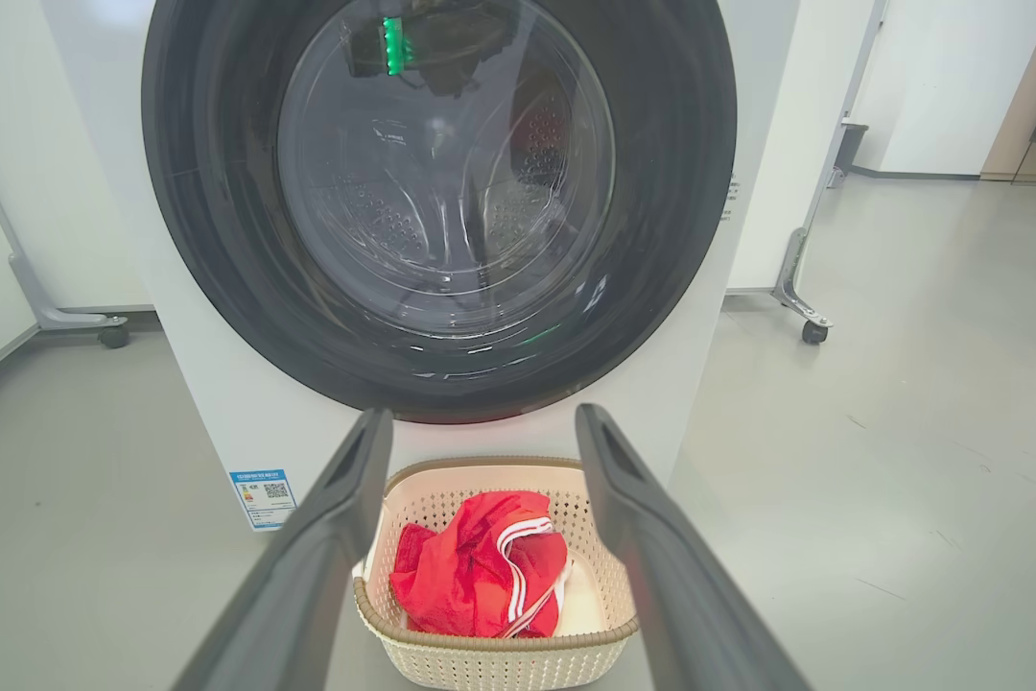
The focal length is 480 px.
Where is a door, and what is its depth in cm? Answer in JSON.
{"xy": [658, 211], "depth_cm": 38.8}
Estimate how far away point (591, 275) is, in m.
0.432
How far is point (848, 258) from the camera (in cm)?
151.6
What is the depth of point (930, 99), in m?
2.408
